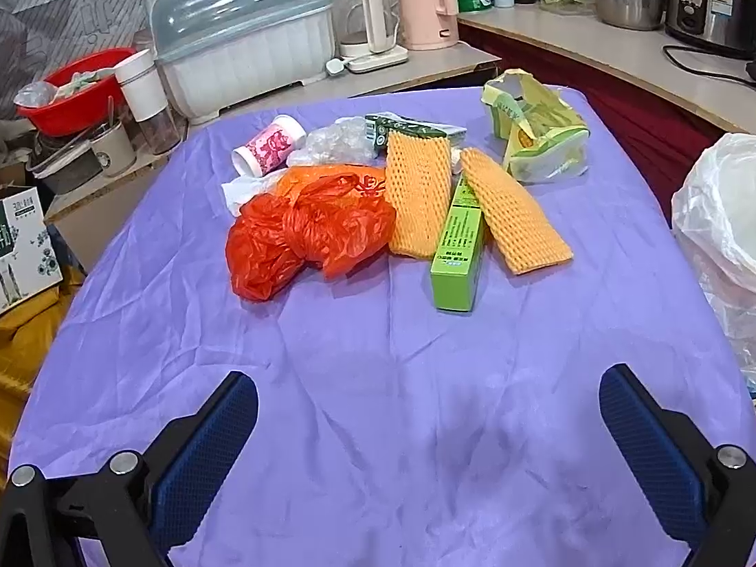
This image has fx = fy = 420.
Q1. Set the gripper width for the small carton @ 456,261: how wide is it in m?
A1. My estimate is 0.03 m.

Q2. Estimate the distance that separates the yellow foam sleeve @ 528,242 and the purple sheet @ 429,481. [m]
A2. Estimated: 0.20 m.

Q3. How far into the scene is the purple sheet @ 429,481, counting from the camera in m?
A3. Depth: 0.23 m.

